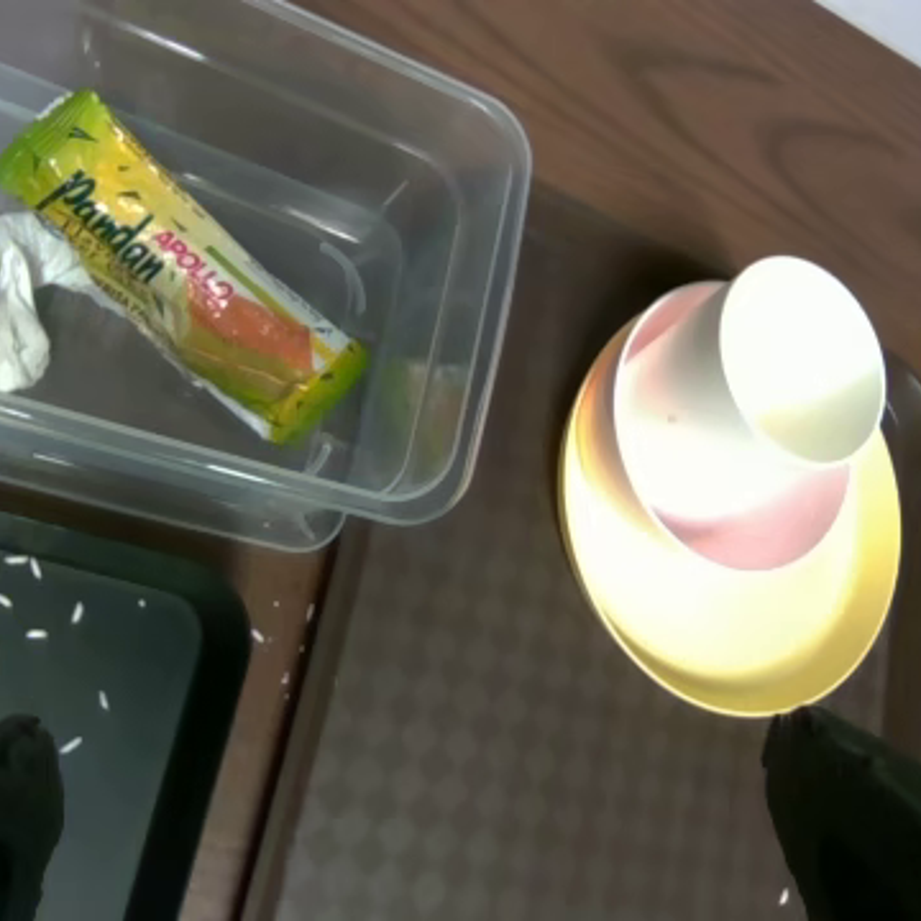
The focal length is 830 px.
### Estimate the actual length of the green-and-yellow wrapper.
About 13.3 cm.

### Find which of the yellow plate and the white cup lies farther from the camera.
The yellow plate.

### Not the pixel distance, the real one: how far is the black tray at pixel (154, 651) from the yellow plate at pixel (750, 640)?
About 25.8 cm.

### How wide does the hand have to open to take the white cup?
About 9.5 cm.

